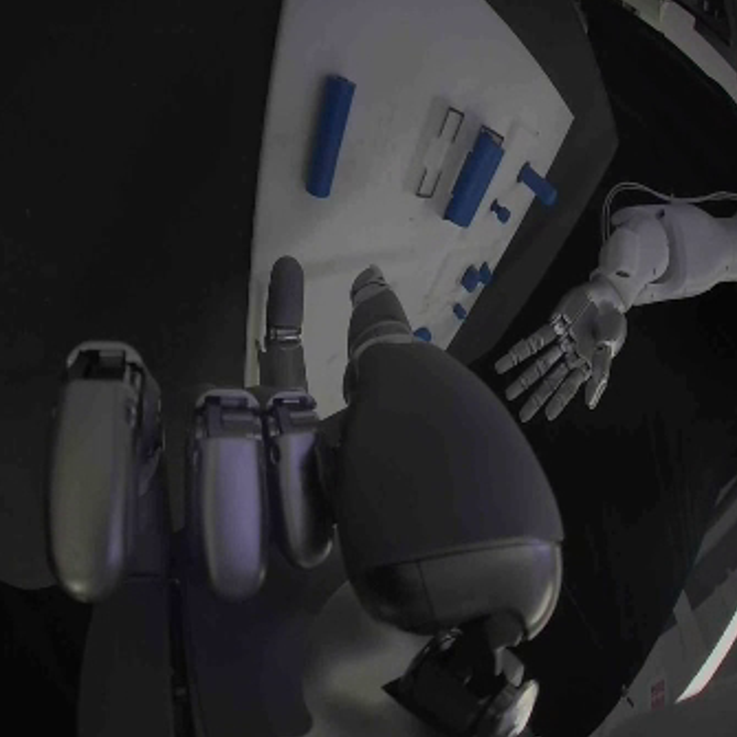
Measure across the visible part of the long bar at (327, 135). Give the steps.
Actual size ≈ 4.9 cm
Endpoints: (313, 194), (341, 78)
Apparent size = √((341 - 313)² + (194 - 78)²) = 119 px
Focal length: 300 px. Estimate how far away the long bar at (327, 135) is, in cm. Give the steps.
Distance from the camera = focal length × actual size / apparent size = 300 × 4.9 / 119 = 12.4 cm
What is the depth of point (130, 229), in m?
0.114
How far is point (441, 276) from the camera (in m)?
0.308
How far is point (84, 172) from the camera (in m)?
0.086
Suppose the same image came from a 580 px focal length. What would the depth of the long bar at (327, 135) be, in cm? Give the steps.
Distance from the camera = focal length × actual size / apparent size = 580 × 4.9 / 119 = 23.9 cm
